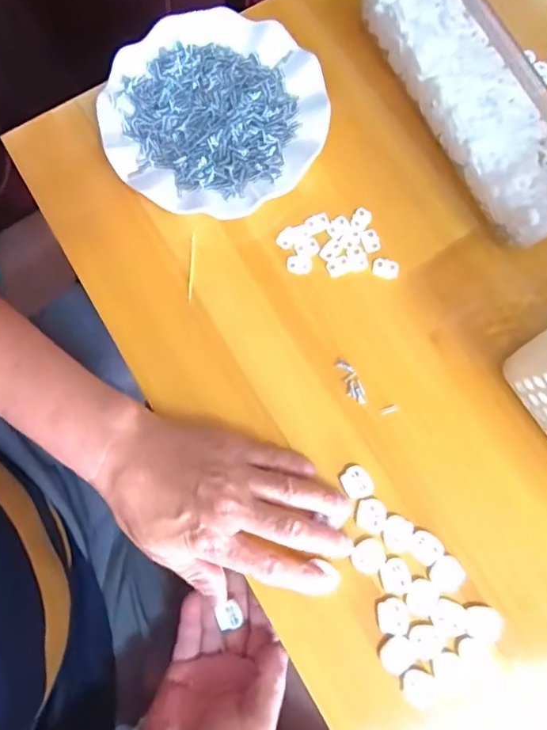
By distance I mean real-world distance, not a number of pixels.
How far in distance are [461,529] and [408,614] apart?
0.075 metres

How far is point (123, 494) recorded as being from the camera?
33.0 cm

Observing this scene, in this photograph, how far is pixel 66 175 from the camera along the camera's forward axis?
41.2 centimetres

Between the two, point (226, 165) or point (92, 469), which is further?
point (226, 165)

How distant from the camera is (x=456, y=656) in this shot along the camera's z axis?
35.4cm

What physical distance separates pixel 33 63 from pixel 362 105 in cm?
52.5

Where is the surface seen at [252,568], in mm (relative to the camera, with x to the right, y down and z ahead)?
(-14, 129, 329)

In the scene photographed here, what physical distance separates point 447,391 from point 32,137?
39.9 cm

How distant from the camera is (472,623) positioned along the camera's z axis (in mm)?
360

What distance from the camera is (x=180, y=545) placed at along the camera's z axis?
32.6 centimetres

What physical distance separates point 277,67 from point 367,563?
0.399m

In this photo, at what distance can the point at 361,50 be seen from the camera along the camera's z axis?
0.473 meters

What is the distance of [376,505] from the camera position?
0.372m

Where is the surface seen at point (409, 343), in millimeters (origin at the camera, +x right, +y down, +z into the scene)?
(104, -17, 404)

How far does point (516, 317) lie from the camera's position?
412 mm

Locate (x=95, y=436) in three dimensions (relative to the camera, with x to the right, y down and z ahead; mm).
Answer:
(-115, 46, 327)

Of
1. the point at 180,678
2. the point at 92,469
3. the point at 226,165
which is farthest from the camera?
the point at 226,165

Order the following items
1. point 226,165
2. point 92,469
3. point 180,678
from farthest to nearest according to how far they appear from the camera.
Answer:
1. point 226,165
2. point 180,678
3. point 92,469

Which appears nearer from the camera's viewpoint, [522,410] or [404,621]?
[404,621]

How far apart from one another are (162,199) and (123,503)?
0.756 feet

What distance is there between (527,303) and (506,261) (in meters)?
0.037

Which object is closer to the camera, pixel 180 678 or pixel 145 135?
pixel 180 678

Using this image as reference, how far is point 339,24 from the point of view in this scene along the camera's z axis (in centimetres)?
47.0
